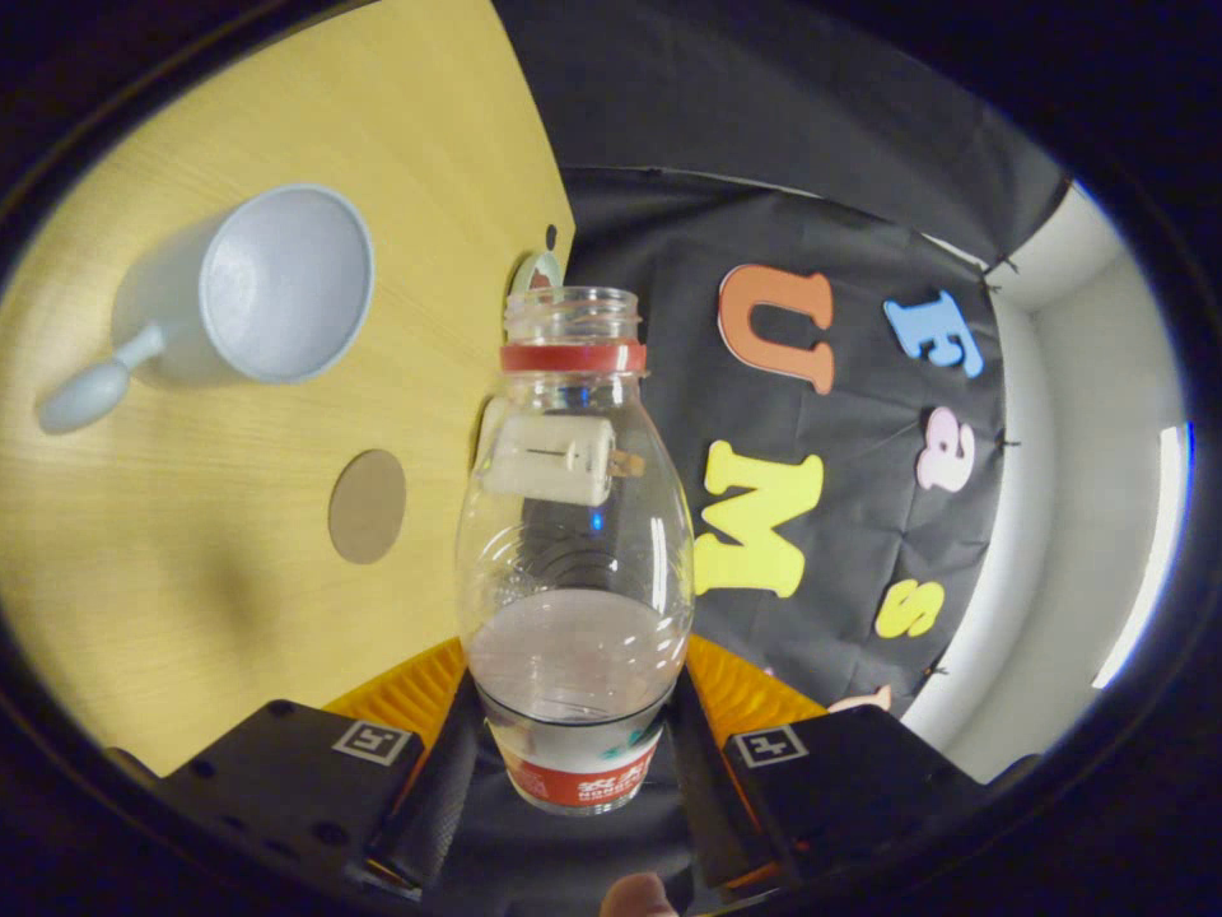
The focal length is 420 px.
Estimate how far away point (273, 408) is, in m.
0.223
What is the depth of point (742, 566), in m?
0.831
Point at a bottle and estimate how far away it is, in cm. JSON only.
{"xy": [573, 526], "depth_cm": 8.9}
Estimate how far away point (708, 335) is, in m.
0.814
